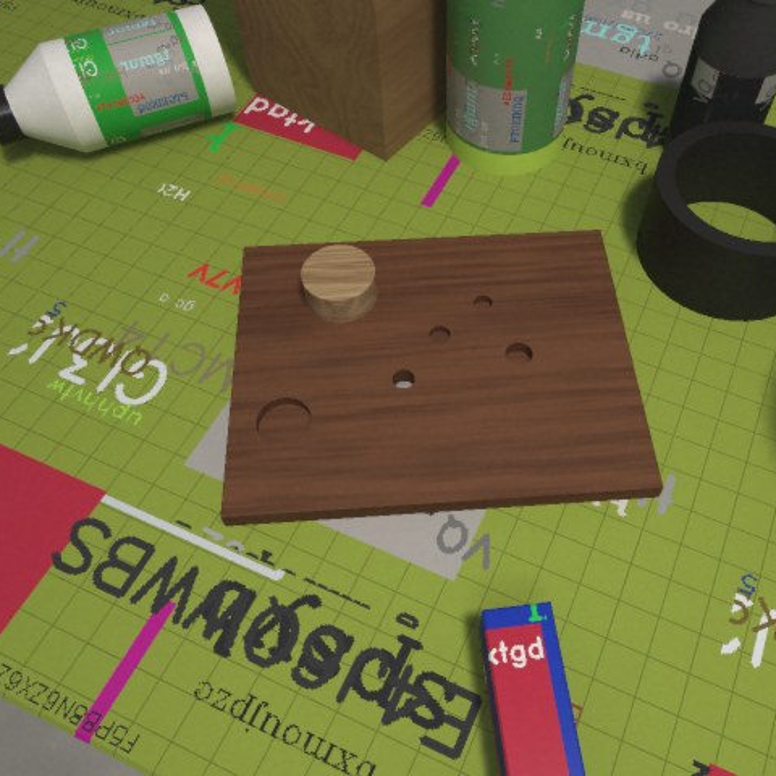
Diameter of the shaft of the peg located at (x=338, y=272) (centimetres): 3.5
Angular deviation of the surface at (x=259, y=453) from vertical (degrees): 90
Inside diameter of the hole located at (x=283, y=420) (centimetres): 2.4
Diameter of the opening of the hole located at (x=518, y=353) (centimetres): 1.3
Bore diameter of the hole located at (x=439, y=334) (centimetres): 1.0
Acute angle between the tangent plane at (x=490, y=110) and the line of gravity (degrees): 0
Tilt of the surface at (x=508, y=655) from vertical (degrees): 90
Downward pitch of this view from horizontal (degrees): 57
